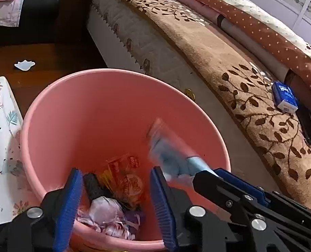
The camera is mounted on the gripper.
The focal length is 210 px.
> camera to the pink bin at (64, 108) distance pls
around 0.234 meters
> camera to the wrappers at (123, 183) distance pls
around 0.351 meters
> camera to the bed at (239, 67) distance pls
around 0.496 meters
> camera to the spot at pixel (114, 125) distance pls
around 0.316 meters
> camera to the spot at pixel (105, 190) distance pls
around 0.339 meters
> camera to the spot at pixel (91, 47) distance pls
around 1.224 meters
